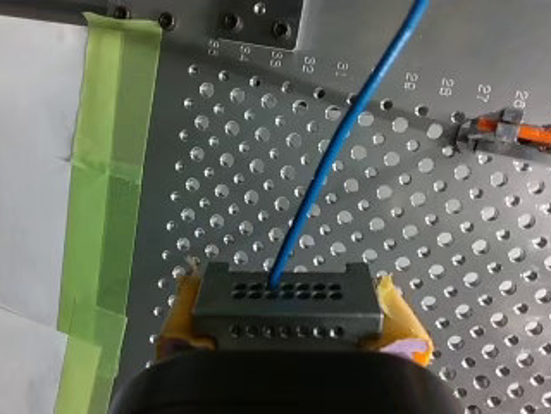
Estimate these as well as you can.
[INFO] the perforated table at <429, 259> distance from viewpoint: 0.31 m
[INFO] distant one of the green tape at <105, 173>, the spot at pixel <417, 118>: The green tape at <105, 173>
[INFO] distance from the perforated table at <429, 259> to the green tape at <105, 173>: 0.21 m
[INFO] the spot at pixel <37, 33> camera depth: 0.35 m
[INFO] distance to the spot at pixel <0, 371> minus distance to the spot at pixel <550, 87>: 0.11 m
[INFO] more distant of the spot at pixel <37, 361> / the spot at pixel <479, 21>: The spot at pixel <37, 361>
